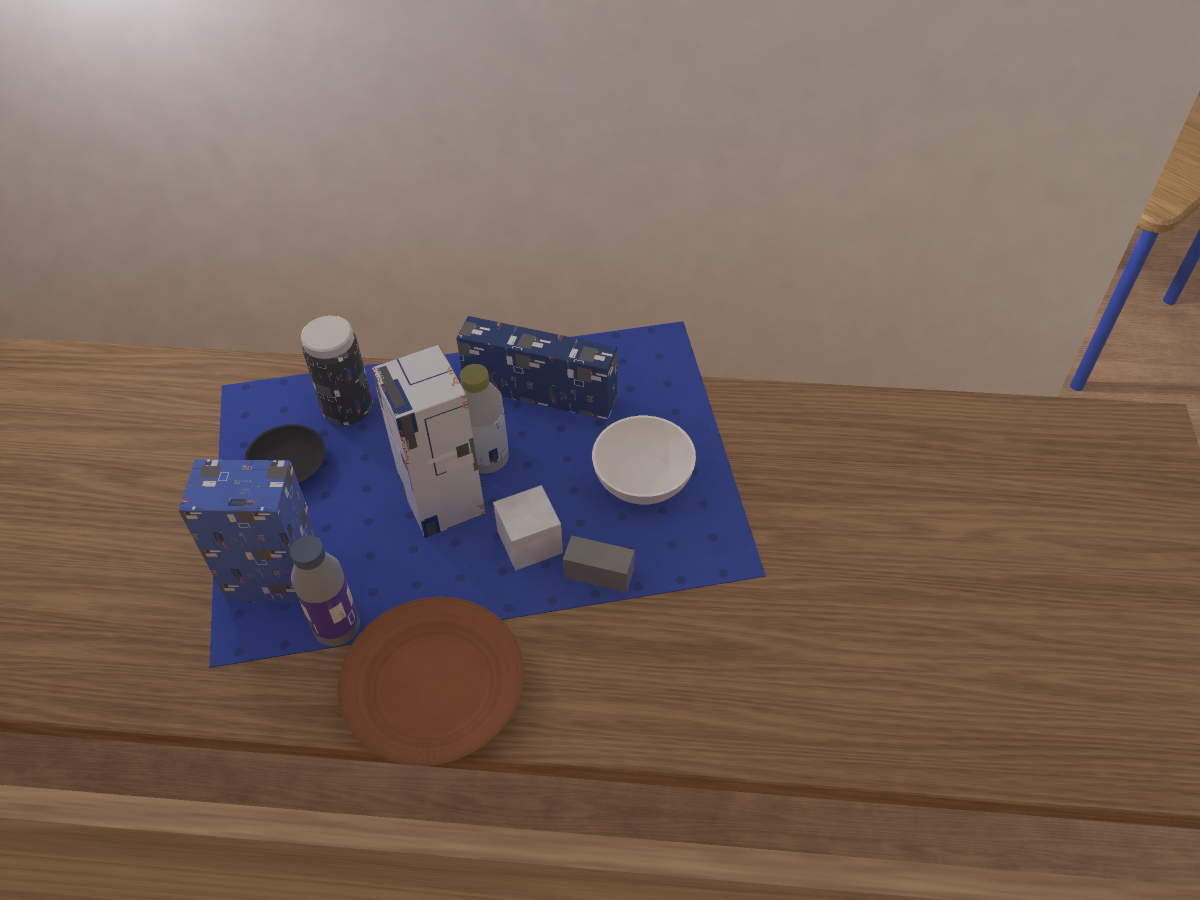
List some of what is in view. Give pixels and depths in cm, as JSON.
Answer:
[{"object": "jar", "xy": [337, 370], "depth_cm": 123.6}, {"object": "box", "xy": [431, 439], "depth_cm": 109.9}]

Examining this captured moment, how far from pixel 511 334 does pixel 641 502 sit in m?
0.25

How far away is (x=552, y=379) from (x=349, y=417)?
0.24 meters

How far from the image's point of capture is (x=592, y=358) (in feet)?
4.12

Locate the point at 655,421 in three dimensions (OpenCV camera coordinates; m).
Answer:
(0.063, -0.032, 1.259)

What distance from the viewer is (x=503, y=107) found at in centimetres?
146.7

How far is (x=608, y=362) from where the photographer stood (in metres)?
1.25

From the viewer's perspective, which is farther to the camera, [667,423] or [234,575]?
[667,423]

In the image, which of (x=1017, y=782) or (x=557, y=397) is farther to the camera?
(x=557, y=397)

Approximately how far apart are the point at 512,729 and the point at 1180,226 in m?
2.34

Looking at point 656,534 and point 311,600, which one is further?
point 656,534

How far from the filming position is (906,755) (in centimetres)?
105.1

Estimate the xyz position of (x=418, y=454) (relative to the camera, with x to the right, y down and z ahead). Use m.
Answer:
(-0.181, 0.004, 1.107)

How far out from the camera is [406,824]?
2.191ft

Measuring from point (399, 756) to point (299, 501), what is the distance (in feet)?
0.88

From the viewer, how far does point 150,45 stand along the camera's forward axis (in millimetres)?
1441

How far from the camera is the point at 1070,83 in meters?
1.37

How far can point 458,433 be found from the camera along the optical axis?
1.11 meters
